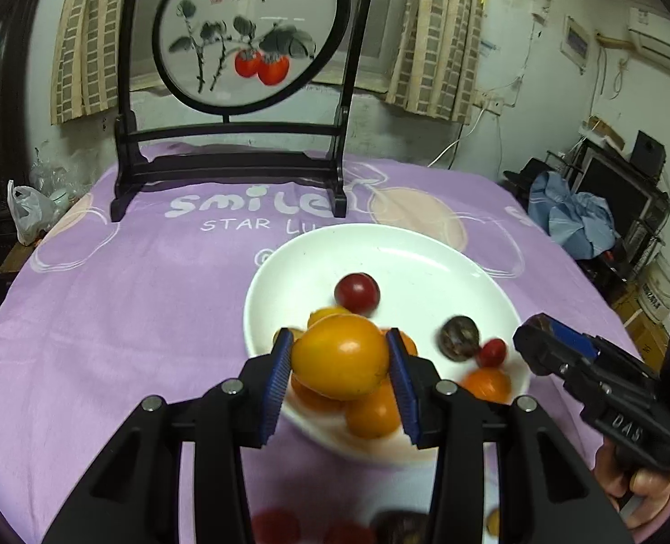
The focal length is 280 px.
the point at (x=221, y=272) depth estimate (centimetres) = 26.4
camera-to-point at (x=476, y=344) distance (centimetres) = 21.5
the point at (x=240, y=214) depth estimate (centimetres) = 33.6
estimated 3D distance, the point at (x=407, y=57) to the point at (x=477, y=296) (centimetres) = 80.9
